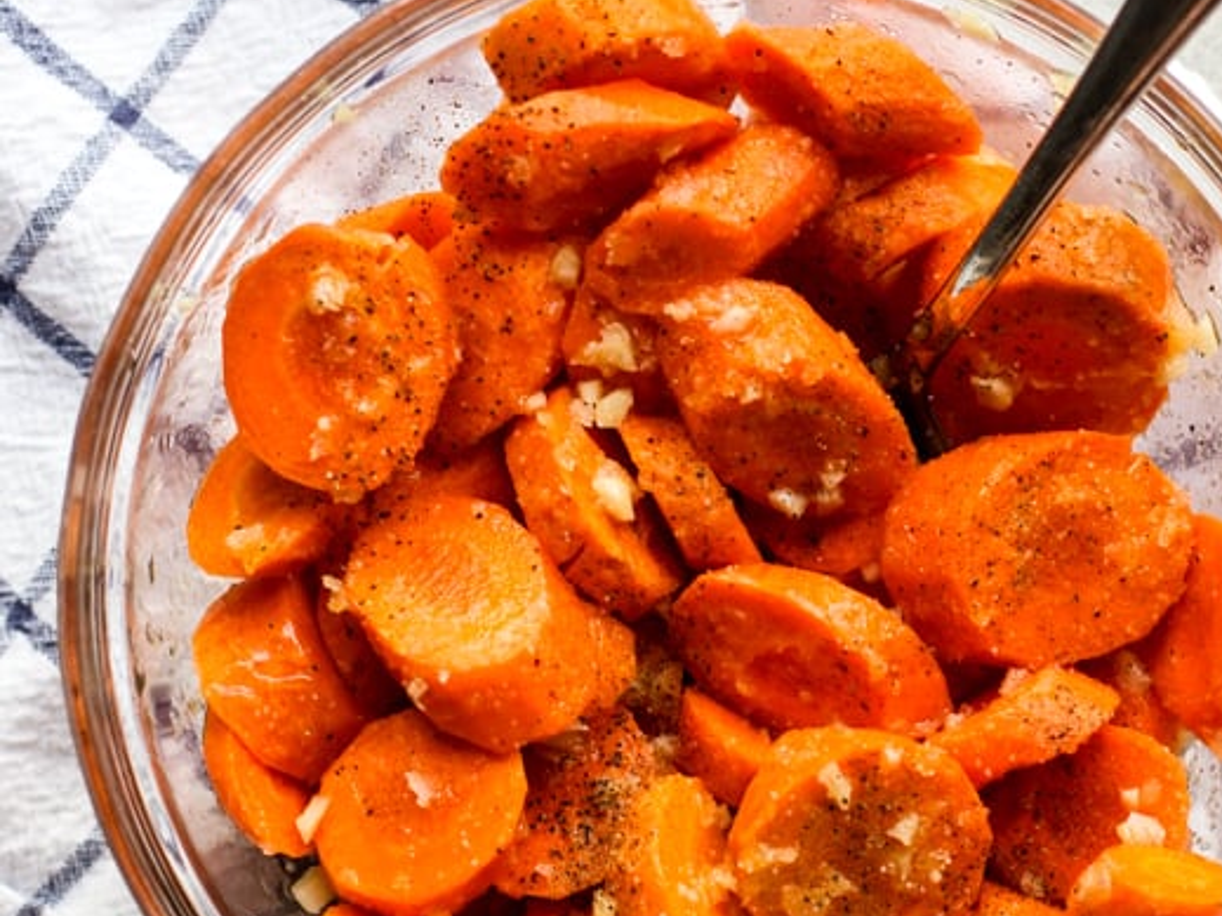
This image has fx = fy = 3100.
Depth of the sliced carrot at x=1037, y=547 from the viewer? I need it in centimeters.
Approximately 44.8 centimeters.
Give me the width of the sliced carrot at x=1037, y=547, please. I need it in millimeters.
My estimate is 33 millimeters.
